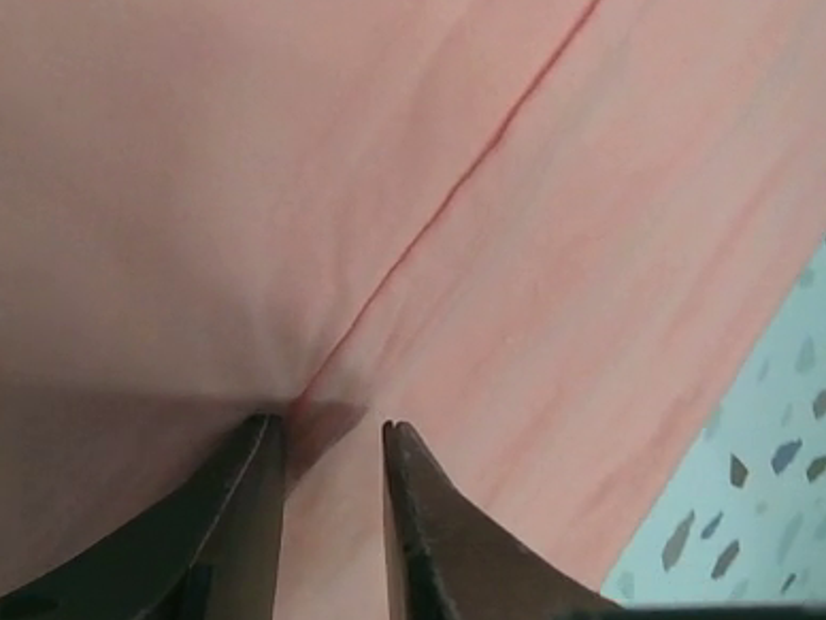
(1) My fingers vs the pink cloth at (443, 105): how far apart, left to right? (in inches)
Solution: right 0.8 in
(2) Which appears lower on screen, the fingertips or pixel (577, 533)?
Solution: pixel (577, 533)
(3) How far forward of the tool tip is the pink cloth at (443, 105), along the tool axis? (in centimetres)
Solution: approx. 4.8 cm
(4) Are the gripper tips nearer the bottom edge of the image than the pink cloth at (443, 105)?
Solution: yes
